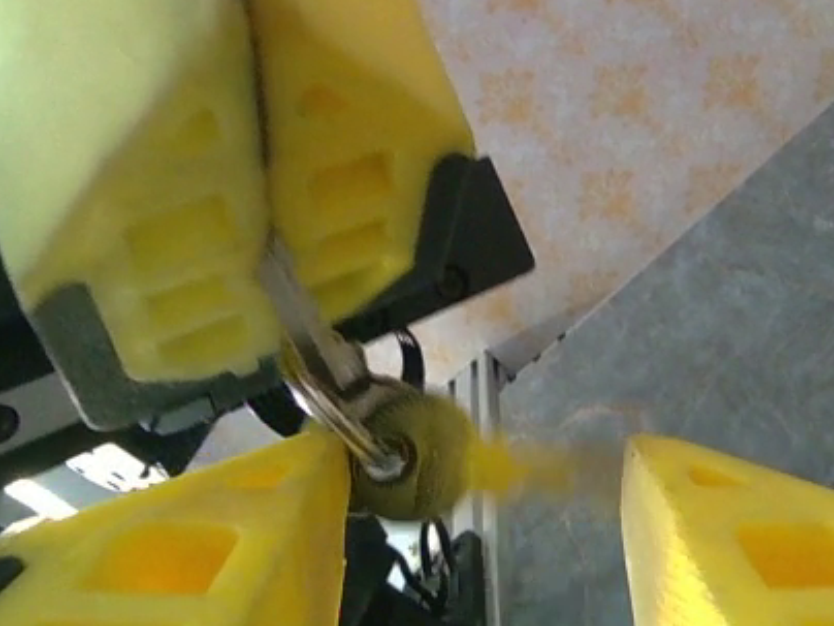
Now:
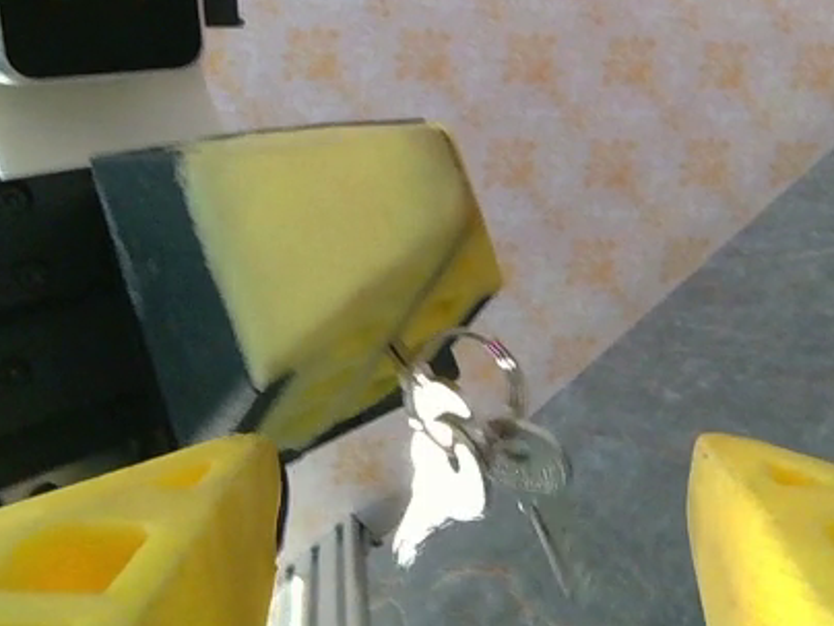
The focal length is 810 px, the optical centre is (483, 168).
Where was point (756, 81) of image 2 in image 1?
out of view
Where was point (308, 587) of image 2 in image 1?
hidden
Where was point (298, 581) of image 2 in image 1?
hidden
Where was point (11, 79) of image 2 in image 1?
moved
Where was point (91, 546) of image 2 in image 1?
on the gripper
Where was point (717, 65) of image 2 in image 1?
out of view
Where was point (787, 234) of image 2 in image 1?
out of view
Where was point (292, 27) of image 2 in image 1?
out of view
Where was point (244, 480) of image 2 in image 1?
on the gripper
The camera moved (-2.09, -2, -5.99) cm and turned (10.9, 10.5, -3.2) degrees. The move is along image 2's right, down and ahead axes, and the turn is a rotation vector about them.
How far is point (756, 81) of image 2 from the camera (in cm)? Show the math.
Match in image 1: out of view, so can't triangulate
Depth by eye: about 76.1 cm
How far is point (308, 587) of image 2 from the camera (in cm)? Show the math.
Match in image 1: hidden, so can't triangulate
Depth by eye: about 69.5 cm
